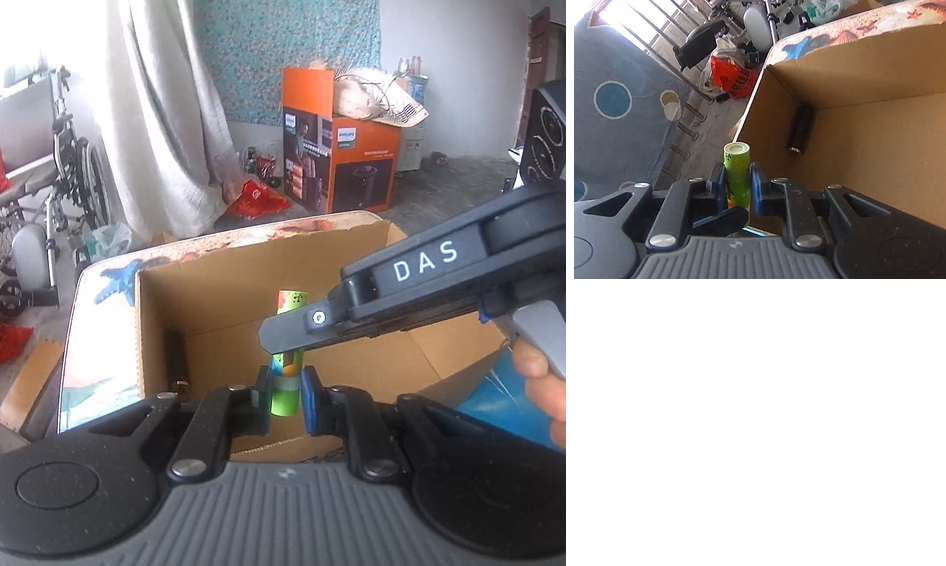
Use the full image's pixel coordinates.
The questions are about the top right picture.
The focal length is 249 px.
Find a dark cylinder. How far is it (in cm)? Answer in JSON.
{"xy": [801, 130], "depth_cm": 39.5}
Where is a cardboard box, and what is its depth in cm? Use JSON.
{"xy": [865, 66], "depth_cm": 28.3}
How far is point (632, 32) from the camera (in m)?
1.438
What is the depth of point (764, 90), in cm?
36.3
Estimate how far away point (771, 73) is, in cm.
37.4
